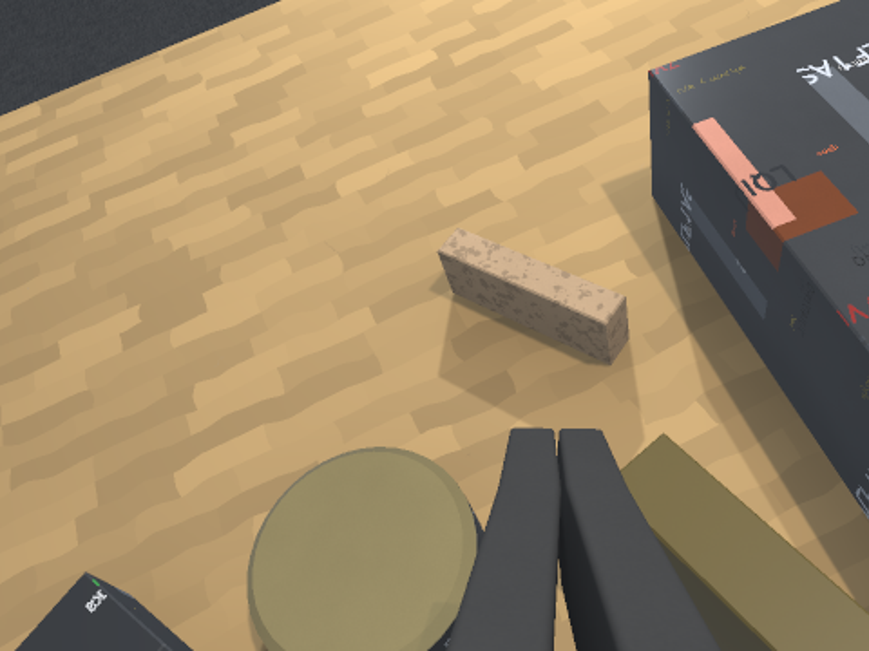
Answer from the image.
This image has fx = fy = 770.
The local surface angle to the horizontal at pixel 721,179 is 89°.
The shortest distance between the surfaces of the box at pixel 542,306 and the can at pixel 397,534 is 84 mm.
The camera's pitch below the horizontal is 51°.
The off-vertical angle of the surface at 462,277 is 0°.
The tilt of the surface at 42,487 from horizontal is 0°.
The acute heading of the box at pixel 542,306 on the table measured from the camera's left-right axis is 38°.
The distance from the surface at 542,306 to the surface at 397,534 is 115 mm.
